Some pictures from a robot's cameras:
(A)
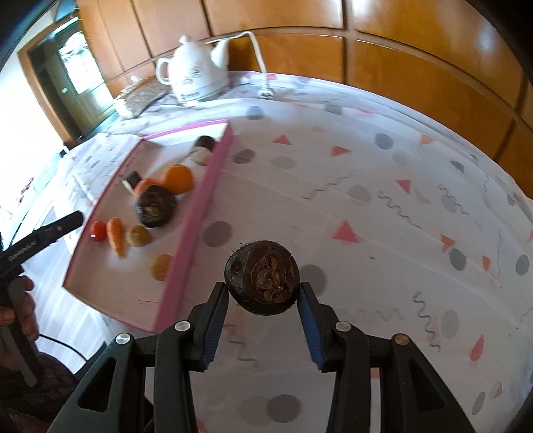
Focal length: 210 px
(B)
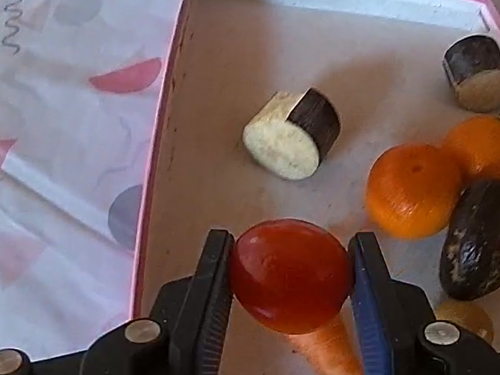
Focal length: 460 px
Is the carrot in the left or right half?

Right

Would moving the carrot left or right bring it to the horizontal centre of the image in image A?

Right

